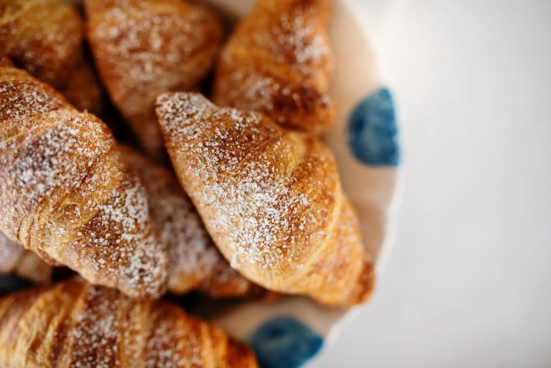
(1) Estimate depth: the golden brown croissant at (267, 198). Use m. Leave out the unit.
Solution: 0.26
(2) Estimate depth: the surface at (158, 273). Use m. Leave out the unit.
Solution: 0.28
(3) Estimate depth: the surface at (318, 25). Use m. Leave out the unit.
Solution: 0.30
